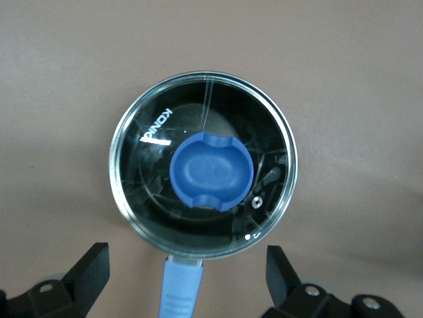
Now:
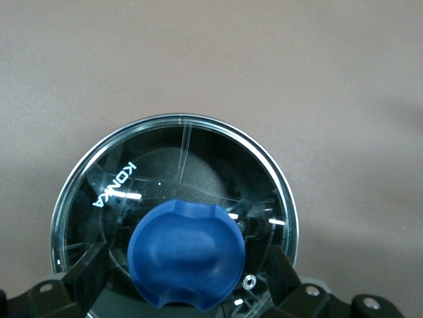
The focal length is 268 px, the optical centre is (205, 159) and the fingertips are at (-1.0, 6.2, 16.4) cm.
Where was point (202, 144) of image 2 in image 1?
[221, 100]
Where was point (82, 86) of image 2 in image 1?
[120, 50]
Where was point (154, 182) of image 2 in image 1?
[181, 130]
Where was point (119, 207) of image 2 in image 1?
[157, 147]
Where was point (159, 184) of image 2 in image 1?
[185, 132]
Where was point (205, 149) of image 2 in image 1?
[223, 105]
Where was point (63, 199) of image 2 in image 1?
[117, 137]
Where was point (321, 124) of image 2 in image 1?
[327, 84]
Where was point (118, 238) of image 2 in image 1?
[155, 174]
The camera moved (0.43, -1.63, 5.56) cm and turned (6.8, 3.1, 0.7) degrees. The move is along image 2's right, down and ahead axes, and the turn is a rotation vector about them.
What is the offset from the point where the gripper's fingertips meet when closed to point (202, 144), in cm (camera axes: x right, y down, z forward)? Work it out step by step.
Same point in image 1: (221, 100)
Lens distortion: small, but the shift is too small to rely on once the turn is undone
Estimated depth ≈ 21.7 cm
Right of the camera = (x − centre x) × depth ÷ focal length = (202 − 205) × 21.7 ÷ 268 = -0.2 cm
Down from the camera = (y − centre y) × depth ÷ focal length = (144 − 159) × 21.7 ÷ 268 = -1.2 cm
From the fingertips = (right, down, depth) − fingertips = (-0.2, -1.2, 21.7) − (-1.0, 6.2, 16.4) = (0.8, -7.4, 5.3) cm
Would the fingertips close on that exact spot? no
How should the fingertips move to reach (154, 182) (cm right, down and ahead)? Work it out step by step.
Same point in image 1: (181, 130)
Lens distortion: small
With the camera's turn undone = (181, 130) rotated by (-6.8, -3.1, -0.7) degrees = (166, 162)
Shift in y = 162 − 182 = -20 px
Pixels from centre = 162 − 159 = 3 px
Depth = (focal length × move down − pixels from centre × move ahead) ÷ shift = (268 × (-1.63) − 3 × 5.56) ÷ (-20) = (-436.84 − 16.68) ÷ (-20) = -453.52 ÷ (-20) = 22.7 cm
Right of the camera = (x − centre x) × depth ÷ focal length = (154 − 205) × 22.7 ÷ 268 = -4.3 cm
Down from the camera = (y − centre y) × depth ÷ focal length = (182 − 159) × 22.7 ÷ 268 = 1.9 cm
From the fingertips = (right, down, depth) − fingertips = (-4.3, 1.9, 22.7) − (-1.0, 6.2, 16.4) = (-3.3, -4.3, 6.3) cm
Would the fingertips close on that exact spot? no
